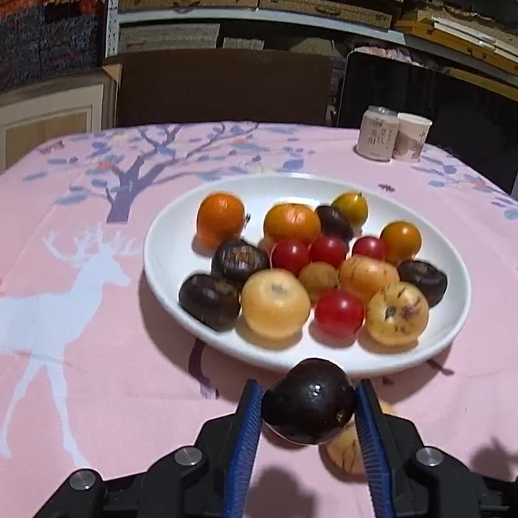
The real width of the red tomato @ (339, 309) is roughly 0.032 m.
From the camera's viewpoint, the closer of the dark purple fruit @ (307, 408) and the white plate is the dark purple fruit.
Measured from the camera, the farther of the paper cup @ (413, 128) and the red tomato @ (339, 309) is the paper cup.
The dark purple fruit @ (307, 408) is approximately 0.030 m in width.
